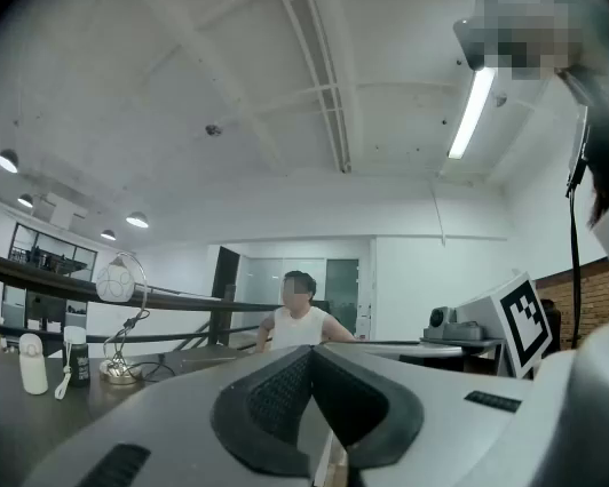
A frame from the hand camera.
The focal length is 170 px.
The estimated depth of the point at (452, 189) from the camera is 2.37 m.
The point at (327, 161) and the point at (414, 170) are 1.56 m apart.
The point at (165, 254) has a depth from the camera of 4.21 m.
